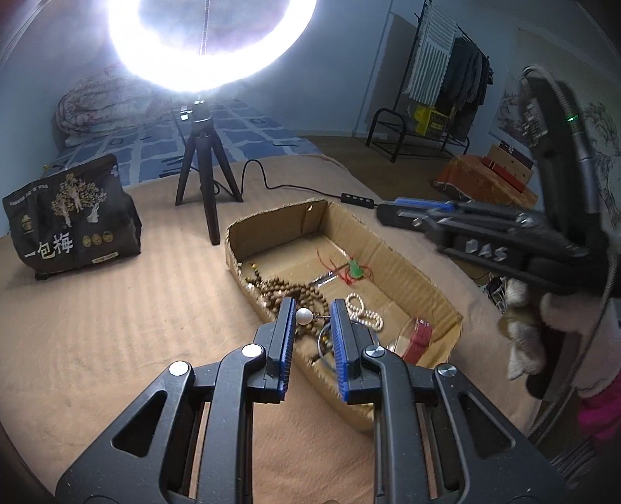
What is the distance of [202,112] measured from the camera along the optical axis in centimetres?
25.7

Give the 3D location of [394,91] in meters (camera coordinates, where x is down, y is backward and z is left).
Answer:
(-1.473, -1.846, -0.792)

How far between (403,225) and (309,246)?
0.670 ft

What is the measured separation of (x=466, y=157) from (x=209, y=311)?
1827 millimetres

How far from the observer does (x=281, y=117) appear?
1573 millimetres

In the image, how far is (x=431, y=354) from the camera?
231 millimetres

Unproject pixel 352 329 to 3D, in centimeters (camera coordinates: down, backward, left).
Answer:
(3.5, -9.5, -1.7)

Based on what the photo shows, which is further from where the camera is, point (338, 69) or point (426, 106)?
point (426, 106)

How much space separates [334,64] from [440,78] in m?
0.95

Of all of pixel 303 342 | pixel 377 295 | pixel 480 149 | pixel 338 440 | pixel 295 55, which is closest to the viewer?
pixel 338 440

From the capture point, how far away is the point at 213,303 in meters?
0.26

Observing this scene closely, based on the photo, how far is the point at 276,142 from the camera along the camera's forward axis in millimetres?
700

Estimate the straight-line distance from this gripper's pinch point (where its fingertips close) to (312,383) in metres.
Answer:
0.12

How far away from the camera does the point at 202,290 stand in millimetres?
266

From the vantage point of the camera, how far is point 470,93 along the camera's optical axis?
1493 mm

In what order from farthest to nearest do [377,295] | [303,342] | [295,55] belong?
1. [295,55]
2. [377,295]
3. [303,342]

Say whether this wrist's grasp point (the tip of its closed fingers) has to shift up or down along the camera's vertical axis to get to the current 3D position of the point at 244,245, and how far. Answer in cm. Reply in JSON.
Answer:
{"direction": "up", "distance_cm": 3.4}

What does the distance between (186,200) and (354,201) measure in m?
0.32

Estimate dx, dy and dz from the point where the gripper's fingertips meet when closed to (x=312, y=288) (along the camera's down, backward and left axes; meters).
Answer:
(0.017, -0.151, -0.001)

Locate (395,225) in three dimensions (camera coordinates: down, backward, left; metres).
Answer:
(-0.014, -0.161, -0.059)

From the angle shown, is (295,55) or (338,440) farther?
(295,55)

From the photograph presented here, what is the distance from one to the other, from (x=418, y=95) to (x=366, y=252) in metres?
1.88

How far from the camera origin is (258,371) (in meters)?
0.07

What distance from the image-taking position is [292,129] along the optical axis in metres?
1.69

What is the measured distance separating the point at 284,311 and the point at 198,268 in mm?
228

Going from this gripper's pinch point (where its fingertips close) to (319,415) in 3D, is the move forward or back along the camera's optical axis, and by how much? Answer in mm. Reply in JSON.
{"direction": "forward", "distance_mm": 56}

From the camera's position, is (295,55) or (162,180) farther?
(295,55)
